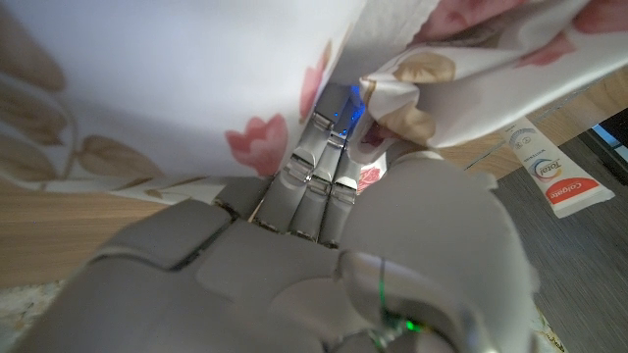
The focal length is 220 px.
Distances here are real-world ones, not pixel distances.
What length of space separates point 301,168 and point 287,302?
0.061 metres

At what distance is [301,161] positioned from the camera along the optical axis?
0.346ft

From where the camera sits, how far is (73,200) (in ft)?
0.528

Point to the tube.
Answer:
(545, 172)

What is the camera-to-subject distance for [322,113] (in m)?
0.114

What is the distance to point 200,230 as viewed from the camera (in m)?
0.062

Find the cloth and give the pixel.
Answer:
(196,79)

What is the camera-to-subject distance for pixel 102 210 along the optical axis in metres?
0.177

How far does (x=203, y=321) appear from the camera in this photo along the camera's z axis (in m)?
0.047

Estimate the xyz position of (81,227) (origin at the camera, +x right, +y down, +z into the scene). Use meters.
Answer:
(-0.203, 0.035, 0.188)

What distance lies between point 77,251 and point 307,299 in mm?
288

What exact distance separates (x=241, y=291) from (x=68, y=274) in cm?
33.5

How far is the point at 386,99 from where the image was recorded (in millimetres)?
74

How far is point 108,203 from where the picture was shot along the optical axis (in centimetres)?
17.2

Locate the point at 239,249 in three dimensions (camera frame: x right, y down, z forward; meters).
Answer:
(-0.022, 0.017, 0.061)
